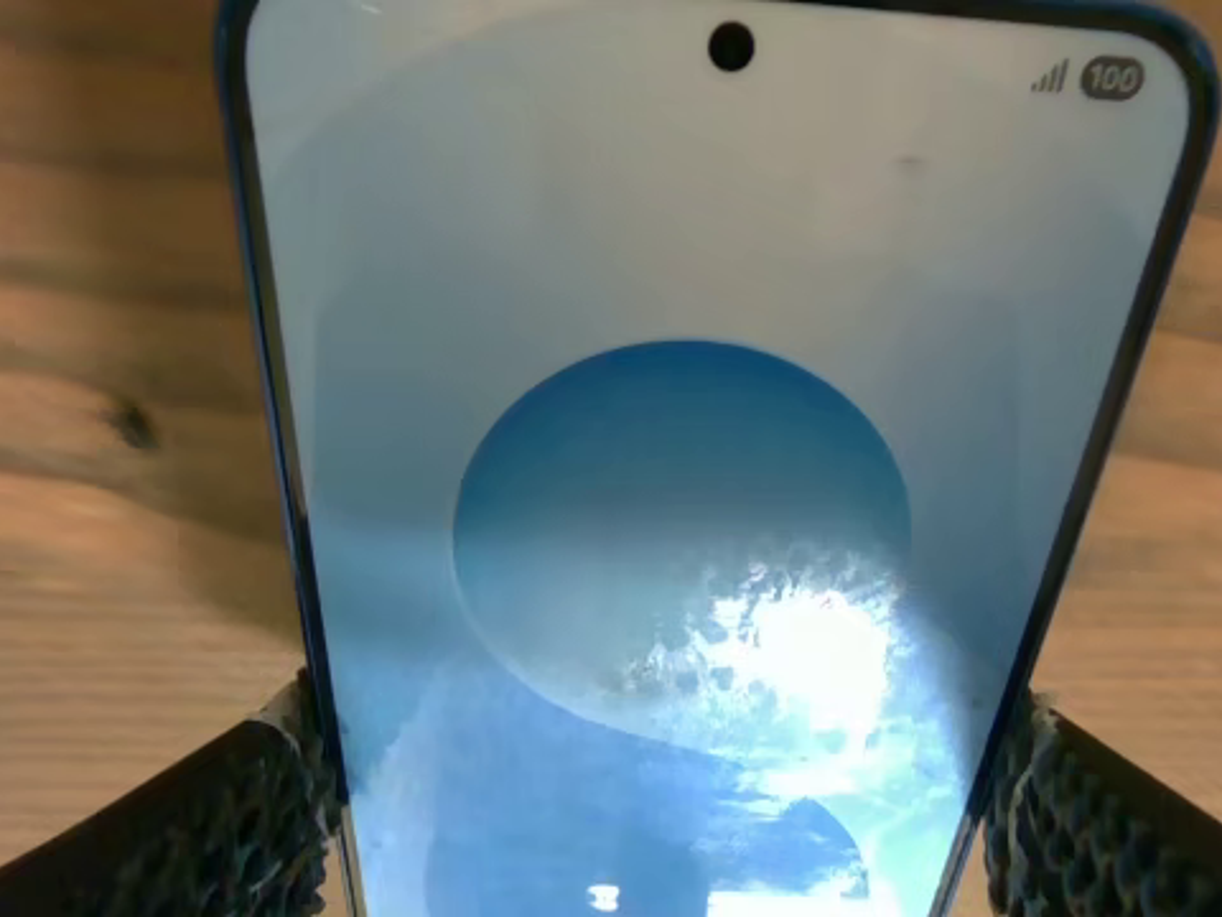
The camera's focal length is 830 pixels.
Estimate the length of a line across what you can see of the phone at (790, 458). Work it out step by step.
Physical size ≈ 7.6 cm
Endpoints: (278, 458), (1101, 458)
Apparent size = 1101 - 278 = 823 px
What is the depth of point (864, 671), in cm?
8.5
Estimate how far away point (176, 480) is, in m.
0.09
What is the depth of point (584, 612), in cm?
8.1
